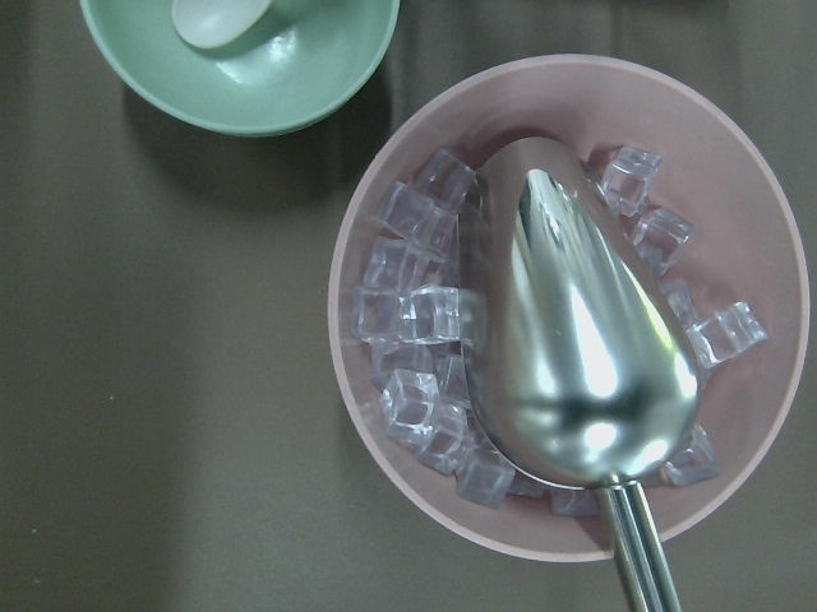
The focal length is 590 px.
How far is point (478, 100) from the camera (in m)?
0.24
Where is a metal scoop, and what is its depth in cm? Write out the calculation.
Location: (582, 381)
Edge pixels: (490, 439), (677, 326)
Span in pixels = √((677 - 490)² + (439 - 326)²) = 218 px
Real span ≈ 8.8 cm
Depth = focal length × real span / span in pixels = 590 × 8.8 / 218 = 23.8 cm
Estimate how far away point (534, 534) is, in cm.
24.3
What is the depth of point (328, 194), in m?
0.32
